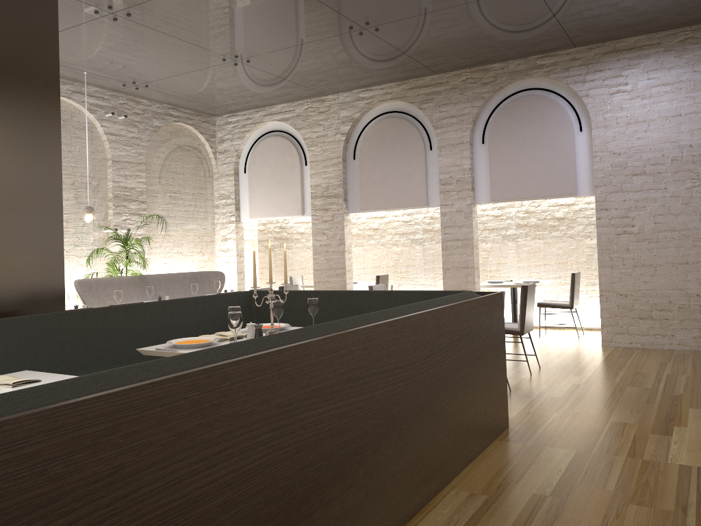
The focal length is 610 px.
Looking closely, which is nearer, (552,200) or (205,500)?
(205,500)

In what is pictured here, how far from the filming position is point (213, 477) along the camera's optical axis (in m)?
1.80

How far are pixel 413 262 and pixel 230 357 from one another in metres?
8.75

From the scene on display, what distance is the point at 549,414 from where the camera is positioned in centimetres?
469

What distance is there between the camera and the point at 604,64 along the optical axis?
7.72m

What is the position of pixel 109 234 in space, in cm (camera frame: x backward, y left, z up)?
(-883, 351, 4)

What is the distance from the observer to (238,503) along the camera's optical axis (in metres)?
1.89

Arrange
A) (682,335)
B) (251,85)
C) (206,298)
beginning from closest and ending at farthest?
(206,298) < (682,335) < (251,85)

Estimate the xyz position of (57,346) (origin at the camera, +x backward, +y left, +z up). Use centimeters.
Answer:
(-373, 181, -67)

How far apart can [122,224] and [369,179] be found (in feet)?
12.5

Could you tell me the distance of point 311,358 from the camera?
2.27 m

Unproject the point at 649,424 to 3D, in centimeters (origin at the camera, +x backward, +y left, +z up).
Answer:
(-433, -213, -134)

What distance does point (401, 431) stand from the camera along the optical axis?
2.89m

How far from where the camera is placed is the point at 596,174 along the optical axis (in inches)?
306

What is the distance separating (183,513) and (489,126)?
769 centimetres

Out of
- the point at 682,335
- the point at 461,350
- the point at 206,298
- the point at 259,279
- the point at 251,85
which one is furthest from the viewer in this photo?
the point at 259,279

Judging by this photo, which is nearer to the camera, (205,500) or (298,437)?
(205,500)

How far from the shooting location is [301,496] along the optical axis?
218 centimetres

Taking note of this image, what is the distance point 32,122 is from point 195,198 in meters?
6.24

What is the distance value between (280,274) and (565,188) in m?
6.08

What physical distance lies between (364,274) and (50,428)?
32.4 ft

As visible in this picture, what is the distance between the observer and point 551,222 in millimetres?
9490

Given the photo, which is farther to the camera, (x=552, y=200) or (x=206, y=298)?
(x=552, y=200)
